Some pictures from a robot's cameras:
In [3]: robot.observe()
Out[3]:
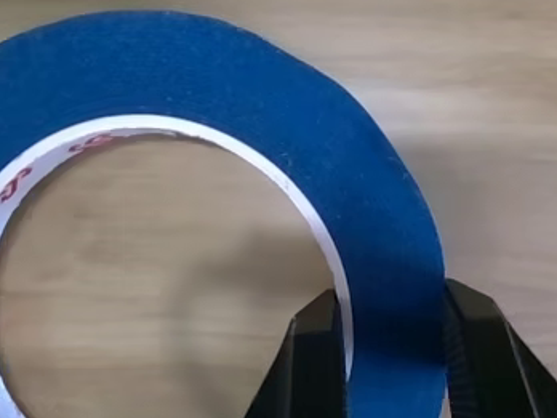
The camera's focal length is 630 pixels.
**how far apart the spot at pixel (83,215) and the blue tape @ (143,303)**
Approx. 0.026 m

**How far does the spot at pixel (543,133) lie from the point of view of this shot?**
Approx. 0.148 m

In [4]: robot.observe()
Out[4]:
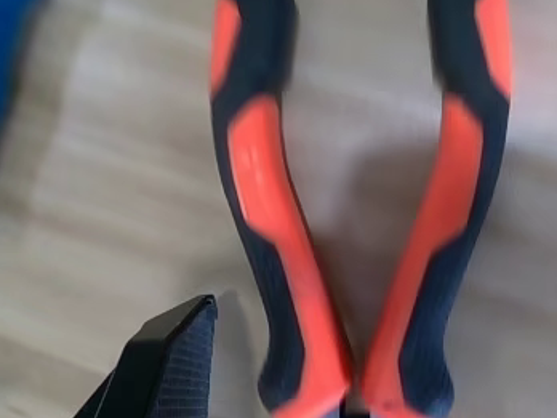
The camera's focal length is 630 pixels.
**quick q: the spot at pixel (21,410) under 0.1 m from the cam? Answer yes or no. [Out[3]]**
No

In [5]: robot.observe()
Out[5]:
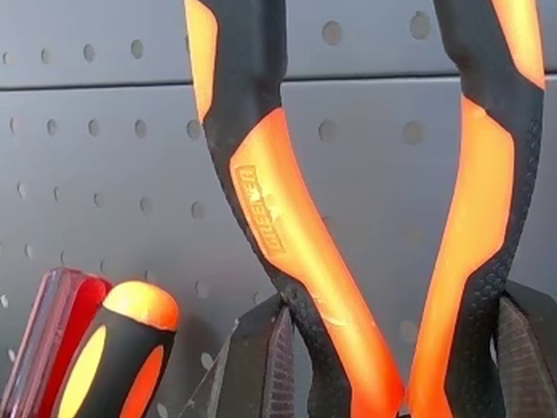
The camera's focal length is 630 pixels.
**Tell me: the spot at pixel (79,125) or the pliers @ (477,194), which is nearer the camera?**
The pliers @ (477,194)

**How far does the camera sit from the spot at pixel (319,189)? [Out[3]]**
Approx. 0.131 m

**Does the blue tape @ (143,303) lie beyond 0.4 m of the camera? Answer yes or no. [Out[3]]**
No

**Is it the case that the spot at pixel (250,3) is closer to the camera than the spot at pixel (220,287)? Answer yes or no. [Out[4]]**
Yes

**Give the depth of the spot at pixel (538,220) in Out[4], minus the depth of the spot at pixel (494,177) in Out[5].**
0.046 m

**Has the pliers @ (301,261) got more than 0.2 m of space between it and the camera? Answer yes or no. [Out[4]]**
No

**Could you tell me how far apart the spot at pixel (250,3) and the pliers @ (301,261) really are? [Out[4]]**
Approx. 0.052 m

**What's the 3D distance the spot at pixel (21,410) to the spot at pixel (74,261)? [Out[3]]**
Approx. 0.041 m

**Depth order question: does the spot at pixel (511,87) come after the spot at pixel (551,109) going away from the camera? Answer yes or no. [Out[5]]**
No

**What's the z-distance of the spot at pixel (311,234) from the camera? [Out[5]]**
Approx. 0.099 m

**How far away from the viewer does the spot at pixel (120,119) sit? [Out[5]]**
Approx. 0.268 m

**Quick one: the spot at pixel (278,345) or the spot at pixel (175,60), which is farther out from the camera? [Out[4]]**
The spot at pixel (175,60)

